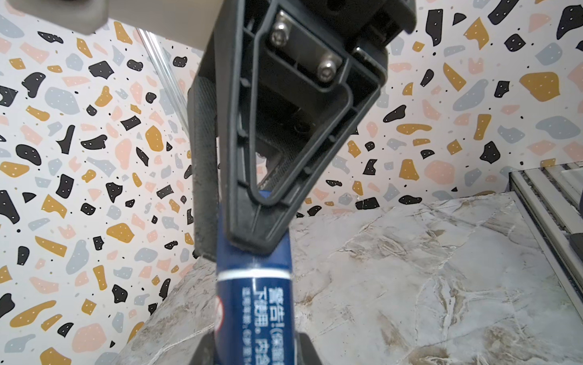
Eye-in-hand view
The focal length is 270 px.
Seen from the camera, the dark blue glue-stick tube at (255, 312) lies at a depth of 71 mm.
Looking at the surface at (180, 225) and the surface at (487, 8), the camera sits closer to the surface at (487, 8).
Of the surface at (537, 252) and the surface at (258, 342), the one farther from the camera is the surface at (537, 252).
